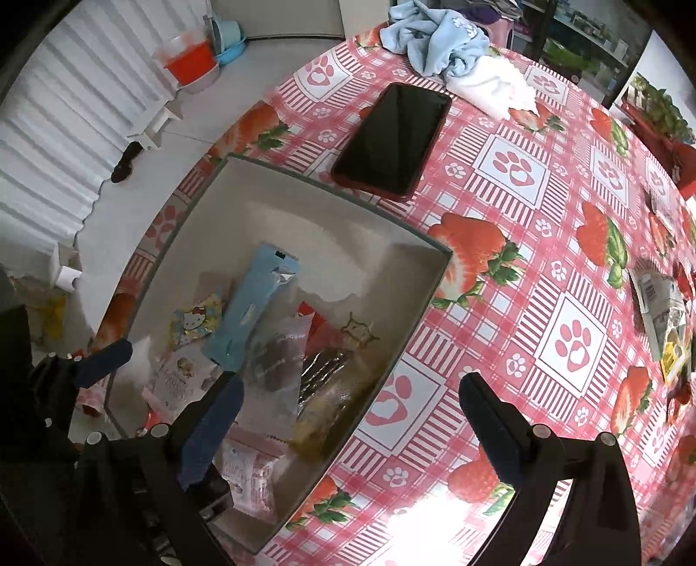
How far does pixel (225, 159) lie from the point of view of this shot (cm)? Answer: 19.9cm
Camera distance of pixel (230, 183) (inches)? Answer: 8.5in
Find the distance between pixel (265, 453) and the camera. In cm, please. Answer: 16.6cm
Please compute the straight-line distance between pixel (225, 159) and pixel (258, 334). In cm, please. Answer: 15.8cm
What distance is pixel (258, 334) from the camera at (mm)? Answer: 181mm
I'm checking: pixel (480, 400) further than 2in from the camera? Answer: yes
